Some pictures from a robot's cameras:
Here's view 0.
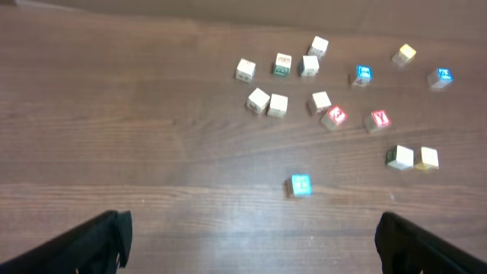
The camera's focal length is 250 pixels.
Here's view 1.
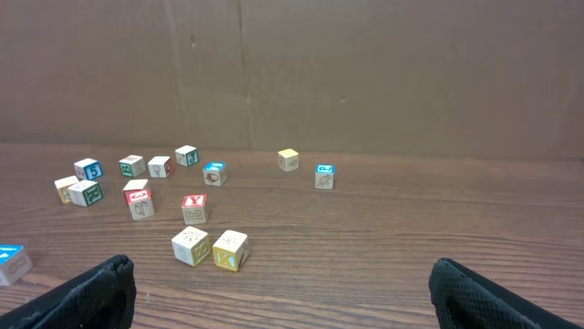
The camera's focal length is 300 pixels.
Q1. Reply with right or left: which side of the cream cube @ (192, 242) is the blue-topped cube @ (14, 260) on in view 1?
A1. left

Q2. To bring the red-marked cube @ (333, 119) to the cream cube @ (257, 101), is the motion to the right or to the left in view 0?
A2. left

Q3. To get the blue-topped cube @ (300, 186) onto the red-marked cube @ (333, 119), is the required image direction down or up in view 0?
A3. up

